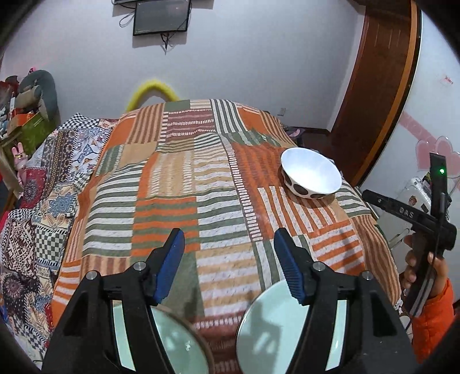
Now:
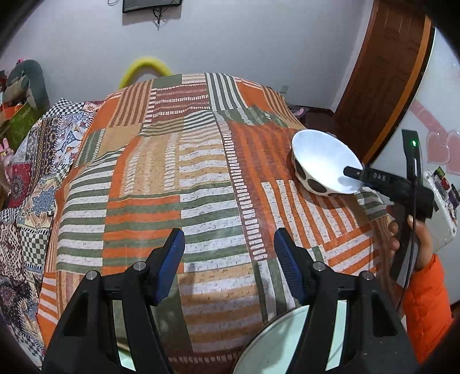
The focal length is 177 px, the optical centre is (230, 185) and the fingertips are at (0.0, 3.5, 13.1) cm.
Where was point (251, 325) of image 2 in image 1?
[252, 291]
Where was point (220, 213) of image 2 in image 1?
[227, 208]
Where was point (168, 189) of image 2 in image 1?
[187, 192]
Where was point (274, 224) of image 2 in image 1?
[268, 216]
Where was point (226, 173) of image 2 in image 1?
[231, 181]
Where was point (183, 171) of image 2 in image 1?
[198, 179]
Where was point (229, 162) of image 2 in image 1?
[233, 174]
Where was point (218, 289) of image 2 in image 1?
[226, 261]
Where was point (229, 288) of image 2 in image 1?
[235, 260]
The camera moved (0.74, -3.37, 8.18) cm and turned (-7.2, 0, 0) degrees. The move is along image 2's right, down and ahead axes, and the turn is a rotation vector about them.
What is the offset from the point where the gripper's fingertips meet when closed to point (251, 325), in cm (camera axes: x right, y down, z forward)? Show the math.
Match in image 1: (252, 291)
Lens distortion: too large to triangulate
Depth ≈ 14.7 cm
Right of the camera ≈ 2.3 cm
Down from the camera ≈ 15.2 cm
From the fingertips = (right, down, depth) - fingertips = (2.3, 15.2, 14.7) - (0.0, 3.5, 13.1) = (2.3, 11.7, 1.6) cm
If I closed now, would that point be between the fingertips? no
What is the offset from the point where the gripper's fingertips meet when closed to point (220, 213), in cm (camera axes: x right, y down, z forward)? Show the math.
Match in image 1: (227, 208)
Lens distortion: small
Corrected for the turn = (227, 208) rotated by (7.2, 0, 0) degrees = (227, 186)
Disparity in y = 186 - 213 = -27 px
Pixels from centre = 186 - 185 = 1 px
Depth = (focal length * move down - pixels from centre * move ahead) / disparity = (177 * (-3.37) - 1 * 8.18) / (-27) = (-596.49 - 8.18) / (-27) = -604.67 / (-27) = 22.4 cm
Right of the camera = (x - centre x) * depth / focal length = (220 - 230) * 22.4 / 177 = -1.3 cm
Down from the camera = (y - centre y) * depth / focal length = (213 - 185) * 22.4 / 177 = 3.5 cm
From the fingertips = (right, down, depth) - fingertips = (-1.3, 3.5, 22.4) - (0.0, 3.5, 13.1) = (-1.3, 0.0, 9.3) cm
If I closed now, would that point be between the fingertips? no
